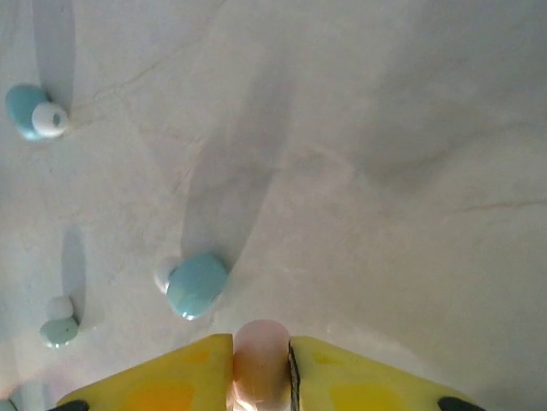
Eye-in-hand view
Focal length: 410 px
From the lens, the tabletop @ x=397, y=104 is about 0.08 m away.
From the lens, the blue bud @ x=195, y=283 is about 0.12 m away.
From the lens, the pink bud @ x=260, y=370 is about 0.09 m away.
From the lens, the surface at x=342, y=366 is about 0.08 m away.
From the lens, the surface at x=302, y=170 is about 0.10 m away.
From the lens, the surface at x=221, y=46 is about 0.10 m away.
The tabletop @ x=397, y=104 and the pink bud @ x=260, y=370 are 0.06 m apart.
